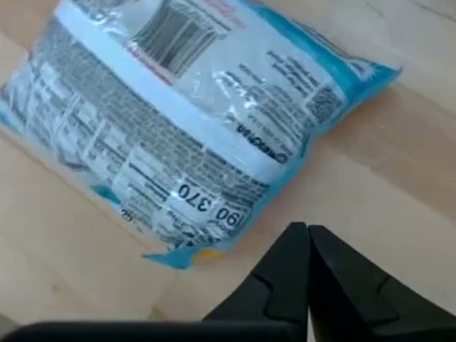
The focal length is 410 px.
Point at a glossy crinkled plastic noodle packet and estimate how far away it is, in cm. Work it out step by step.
Pixel: (184, 108)
Edge pixels: (88, 186), (257, 1)
Apparent size = √((257 − 88)² + (186 − 1)²) = 251 px
True size ≈ 9.3 cm
Distance from the camera = focal length × true size / apparent size = 410 × 9.3 / 251 = 15.2 cm
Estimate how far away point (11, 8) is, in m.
0.214
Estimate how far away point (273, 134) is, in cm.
14.0
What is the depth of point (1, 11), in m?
0.216
